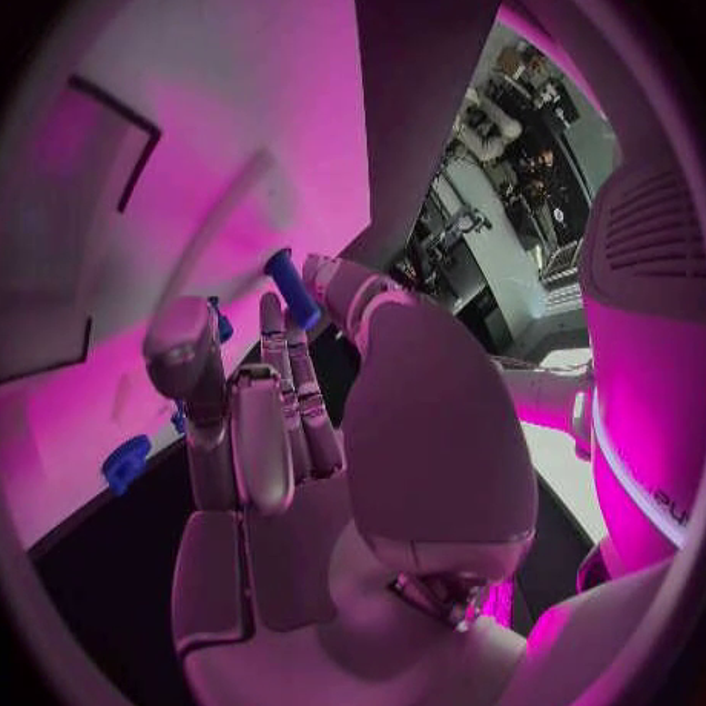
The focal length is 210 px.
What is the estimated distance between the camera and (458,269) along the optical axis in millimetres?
1381

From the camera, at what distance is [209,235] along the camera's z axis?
72 mm

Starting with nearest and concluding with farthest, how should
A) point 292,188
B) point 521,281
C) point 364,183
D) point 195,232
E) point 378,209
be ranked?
point 195,232
point 292,188
point 364,183
point 378,209
point 521,281

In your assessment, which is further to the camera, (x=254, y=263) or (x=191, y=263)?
(x=254, y=263)

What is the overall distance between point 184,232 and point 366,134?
105mm

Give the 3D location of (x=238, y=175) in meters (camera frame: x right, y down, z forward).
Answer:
(-0.045, -0.057, 0.064)

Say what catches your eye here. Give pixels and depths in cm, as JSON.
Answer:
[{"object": "short blue cylinder", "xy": [292, 287], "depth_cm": 12.3}]

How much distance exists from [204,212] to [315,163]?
0.198ft

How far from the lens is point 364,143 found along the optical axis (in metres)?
0.103

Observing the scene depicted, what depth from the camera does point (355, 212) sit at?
17.3 cm

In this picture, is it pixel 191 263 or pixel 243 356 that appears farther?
pixel 243 356

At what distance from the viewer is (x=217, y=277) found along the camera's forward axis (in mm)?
95

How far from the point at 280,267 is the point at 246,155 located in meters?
0.065

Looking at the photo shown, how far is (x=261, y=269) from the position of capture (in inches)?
5.00

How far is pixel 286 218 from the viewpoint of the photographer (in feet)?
0.360

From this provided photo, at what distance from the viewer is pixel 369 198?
0.170 metres

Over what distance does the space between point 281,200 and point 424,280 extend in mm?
536

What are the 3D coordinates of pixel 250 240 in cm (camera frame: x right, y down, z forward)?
(-5.5, -4.9, 9.8)
